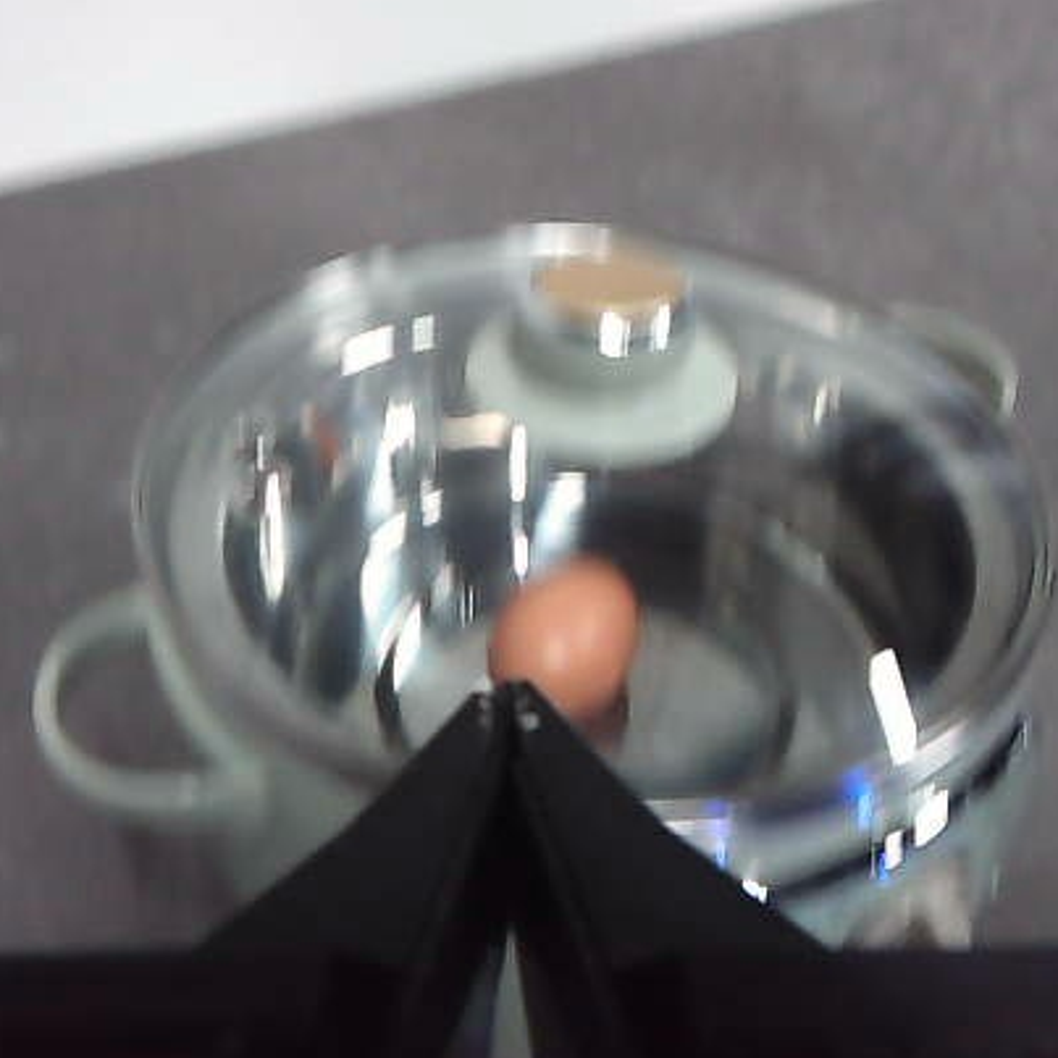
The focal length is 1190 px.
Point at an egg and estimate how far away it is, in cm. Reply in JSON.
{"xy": [565, 636], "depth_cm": 35.3}
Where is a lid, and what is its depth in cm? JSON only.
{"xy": [442, 421], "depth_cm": 38.0}
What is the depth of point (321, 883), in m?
0.087
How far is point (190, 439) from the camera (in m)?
0.328
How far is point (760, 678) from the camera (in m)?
0.402
